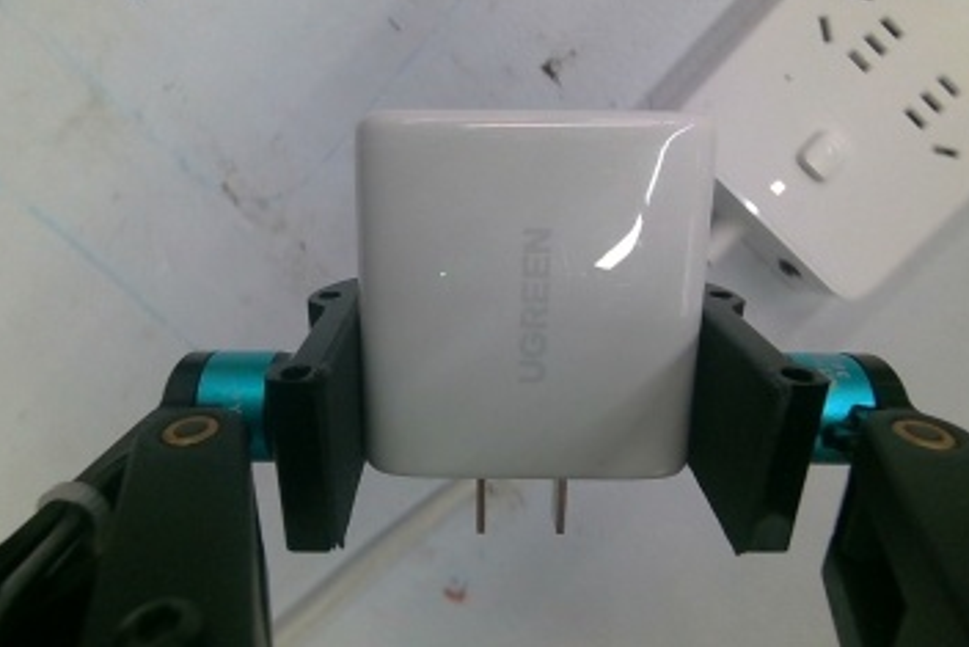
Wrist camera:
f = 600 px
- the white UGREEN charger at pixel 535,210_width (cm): 5.0
